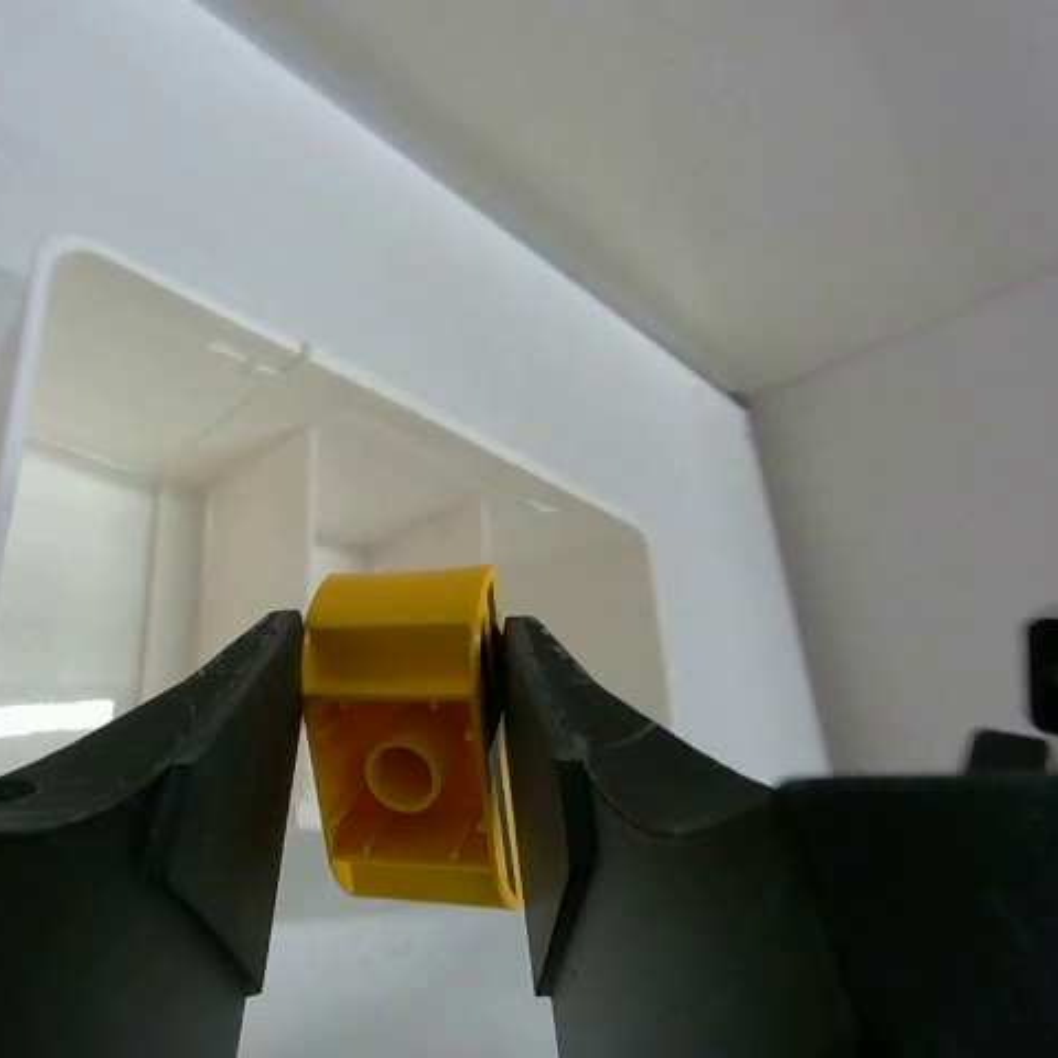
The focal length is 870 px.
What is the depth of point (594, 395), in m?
0.61
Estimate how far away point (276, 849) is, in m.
0.12
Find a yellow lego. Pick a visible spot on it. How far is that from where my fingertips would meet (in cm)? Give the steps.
Where the fingertips would meet: pixel (416, 635), depth ≈ 14.9 cm
Yellow lego: pixel (397, 644), depth ≈ 13.9 cm
Ahead = object depth - fingertip depth = 13.9 - 14.9 = -1.0 cm
Right of the fingertips ≈ -0.3 cm
Down from the fingertips ≈ 0.0 cm
Total distance = sqrt(ahead^2 + right^2 + down^2) = sqrt((-1.0)^2 + (-0.3)^2 + 0.0^2) = 1.0 cm
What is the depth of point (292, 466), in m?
0.29
